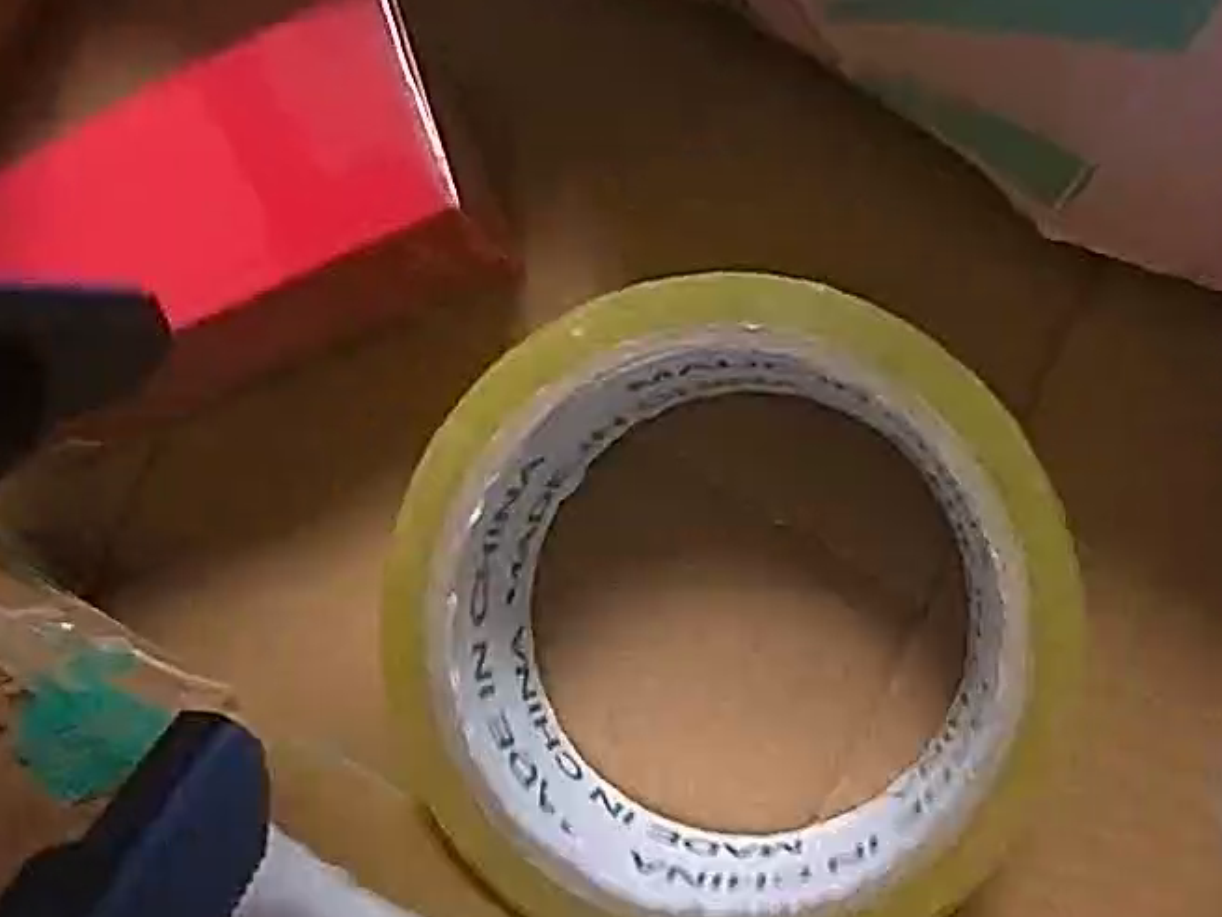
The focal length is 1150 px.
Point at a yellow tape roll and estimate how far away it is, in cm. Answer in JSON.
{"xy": [669, 899], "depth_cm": 15.2}
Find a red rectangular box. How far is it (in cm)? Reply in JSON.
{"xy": [276, 192], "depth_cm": 16.4}
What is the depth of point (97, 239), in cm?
16.4
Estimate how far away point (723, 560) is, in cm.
19.5
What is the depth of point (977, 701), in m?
0.16
